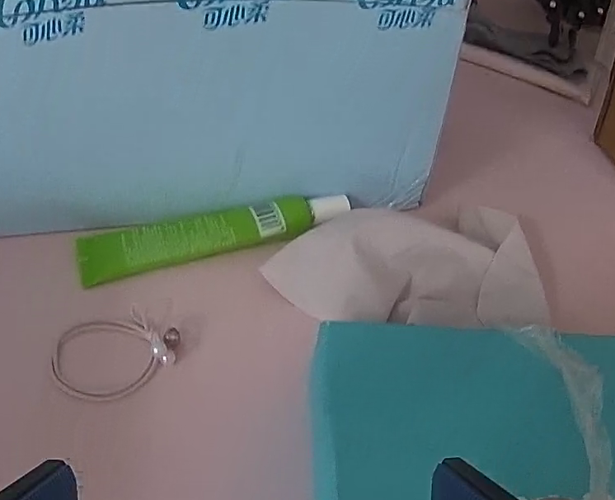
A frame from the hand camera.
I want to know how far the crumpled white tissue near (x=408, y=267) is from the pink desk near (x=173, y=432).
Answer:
Somewhere around 149 millimetres.
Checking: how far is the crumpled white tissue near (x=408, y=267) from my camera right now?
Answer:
The depth is 322 millimetres.
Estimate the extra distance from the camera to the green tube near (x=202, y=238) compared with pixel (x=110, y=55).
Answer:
54 millimetres farther.
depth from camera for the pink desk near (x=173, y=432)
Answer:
248 millimetres from the camera.
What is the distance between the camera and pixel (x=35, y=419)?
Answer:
Pixel (x=35, y=419) sits about 243 millimetres away.
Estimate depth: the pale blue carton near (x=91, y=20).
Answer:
The pale blue carton near (x=91, y=20) sits about 262 millimetres away.
